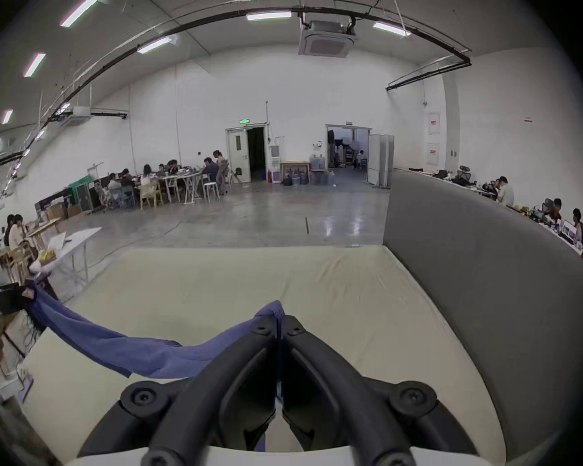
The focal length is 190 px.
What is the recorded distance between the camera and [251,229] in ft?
11.241

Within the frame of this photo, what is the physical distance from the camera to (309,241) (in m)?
3.027

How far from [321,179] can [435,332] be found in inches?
270.11

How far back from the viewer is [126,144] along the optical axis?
20.024 ft

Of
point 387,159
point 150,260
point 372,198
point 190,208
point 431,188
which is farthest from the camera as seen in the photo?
point 387,159

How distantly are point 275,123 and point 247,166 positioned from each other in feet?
6.547

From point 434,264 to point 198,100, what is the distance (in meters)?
8.561

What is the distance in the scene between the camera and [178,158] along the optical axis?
6.724 metres

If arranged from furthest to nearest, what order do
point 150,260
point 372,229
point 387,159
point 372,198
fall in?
point 387,159, point 372,198, point 372,229, point 150,260

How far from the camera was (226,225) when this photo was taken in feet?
11.777

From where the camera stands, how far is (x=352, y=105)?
640.2 cm

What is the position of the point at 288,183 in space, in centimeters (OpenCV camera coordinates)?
(-8.7, -181.9, 694.8)

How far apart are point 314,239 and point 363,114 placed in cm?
650.8

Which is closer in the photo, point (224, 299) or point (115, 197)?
point (224, 299)

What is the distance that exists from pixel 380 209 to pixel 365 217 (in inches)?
36.26

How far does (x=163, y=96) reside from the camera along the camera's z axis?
555.0 centimetres

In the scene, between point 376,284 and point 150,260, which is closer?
point 376,284

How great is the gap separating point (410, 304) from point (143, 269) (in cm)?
148.8

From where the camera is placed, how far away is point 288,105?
20.779 feet

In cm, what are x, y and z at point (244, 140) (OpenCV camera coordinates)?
(-173.8, -356.1, 678.8)

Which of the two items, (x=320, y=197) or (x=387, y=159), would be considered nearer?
(x=320, y=197)

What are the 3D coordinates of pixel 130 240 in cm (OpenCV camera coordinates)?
(-321.5, 12.1, 299.4)

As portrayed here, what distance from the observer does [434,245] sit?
0.740 meters
